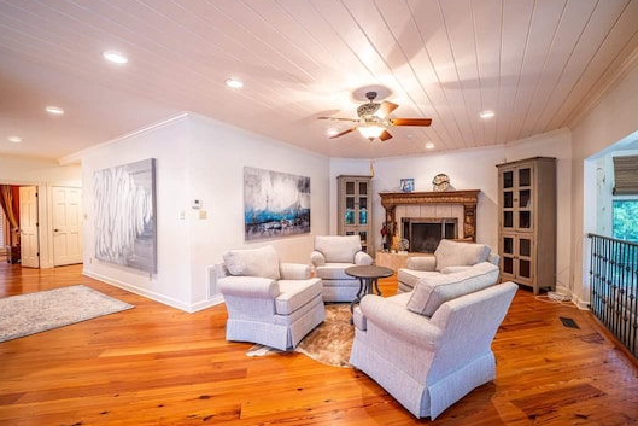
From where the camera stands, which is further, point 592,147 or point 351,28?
point 592,147

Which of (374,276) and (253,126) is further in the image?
(253,126)

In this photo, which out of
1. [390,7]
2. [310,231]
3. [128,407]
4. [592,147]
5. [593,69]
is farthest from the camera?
[310,231]

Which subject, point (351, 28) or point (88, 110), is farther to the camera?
point (88, 110)

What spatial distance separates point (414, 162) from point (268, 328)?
4698 millimetres

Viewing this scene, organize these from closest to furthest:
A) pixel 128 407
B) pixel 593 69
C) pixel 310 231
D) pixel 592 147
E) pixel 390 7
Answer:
pixel 390 7 < pixel 128 407 < pixel 593 69 < pixel 592 147 < pixel 310 231

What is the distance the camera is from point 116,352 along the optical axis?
2.62 m

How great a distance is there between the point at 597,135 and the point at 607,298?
1.79m

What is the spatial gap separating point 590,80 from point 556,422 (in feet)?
9.29

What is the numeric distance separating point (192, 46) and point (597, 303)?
16.2 feet

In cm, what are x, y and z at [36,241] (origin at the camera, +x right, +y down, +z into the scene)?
(-631, 65, 651)

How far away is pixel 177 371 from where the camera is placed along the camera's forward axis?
2.29 meters

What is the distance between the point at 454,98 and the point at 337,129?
5.47 ft

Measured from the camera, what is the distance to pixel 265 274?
3034 millimetres

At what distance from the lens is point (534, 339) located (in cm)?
264

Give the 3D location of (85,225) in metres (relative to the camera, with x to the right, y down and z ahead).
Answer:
(-4.44, 0.23, 5.48)

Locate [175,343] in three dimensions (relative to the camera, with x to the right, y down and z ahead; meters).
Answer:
(-1.39, 1.28, 2.77)

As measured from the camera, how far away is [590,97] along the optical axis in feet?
9.13

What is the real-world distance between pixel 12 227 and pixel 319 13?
31.3 feet

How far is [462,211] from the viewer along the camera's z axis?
534 cm

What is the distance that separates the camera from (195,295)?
142 inches

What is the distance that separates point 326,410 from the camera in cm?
179

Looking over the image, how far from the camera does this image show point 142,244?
408 cm
